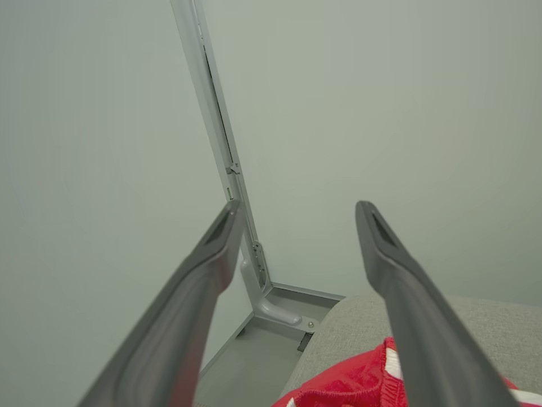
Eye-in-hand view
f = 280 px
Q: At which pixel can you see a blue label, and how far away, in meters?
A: Not found.
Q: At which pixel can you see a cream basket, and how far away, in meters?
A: No cream basket in view.
